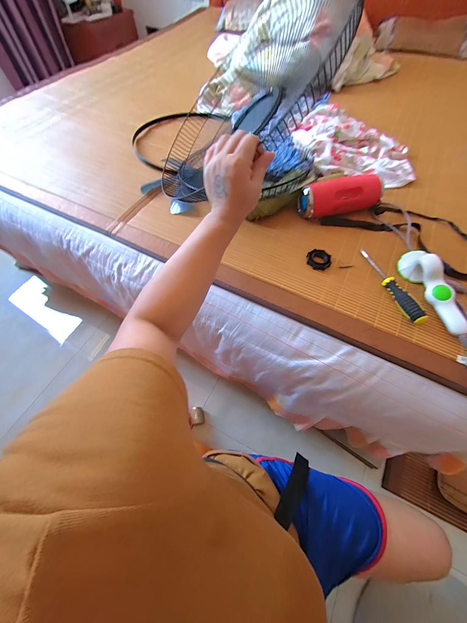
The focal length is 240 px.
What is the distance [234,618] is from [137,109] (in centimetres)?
132.3

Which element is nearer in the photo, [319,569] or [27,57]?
[319,569]

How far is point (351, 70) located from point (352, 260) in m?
1.06

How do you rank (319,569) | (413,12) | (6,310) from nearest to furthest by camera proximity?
(319,569)
(6,310)
(413,12)

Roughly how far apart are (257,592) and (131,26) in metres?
2.82

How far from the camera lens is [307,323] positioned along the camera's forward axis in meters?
0.49

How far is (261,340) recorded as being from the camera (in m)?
0.52

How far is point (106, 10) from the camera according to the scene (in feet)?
5.40

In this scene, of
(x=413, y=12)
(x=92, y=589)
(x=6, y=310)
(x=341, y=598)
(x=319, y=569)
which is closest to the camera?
(x=92, y=589)

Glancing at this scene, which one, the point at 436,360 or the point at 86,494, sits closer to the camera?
the point at 86,494

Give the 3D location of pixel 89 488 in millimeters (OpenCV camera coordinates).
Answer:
(-72, 88, 122)

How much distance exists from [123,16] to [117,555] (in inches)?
108.76

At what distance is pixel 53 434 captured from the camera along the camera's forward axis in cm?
14.6

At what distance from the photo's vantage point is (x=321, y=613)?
21.2cm

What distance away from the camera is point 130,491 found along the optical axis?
131 mm

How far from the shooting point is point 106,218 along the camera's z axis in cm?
63.5

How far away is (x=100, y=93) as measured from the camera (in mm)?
999

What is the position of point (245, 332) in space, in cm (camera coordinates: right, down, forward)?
(2.7, 4.6, 53.2)

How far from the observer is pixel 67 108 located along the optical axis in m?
0.92

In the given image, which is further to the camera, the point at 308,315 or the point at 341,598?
the point at 341,598

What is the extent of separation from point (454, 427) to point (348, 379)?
198 millimetres

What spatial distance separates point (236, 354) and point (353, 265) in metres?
0.33

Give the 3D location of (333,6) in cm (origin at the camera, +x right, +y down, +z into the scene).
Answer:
(39.2, -119.2, 95.5)
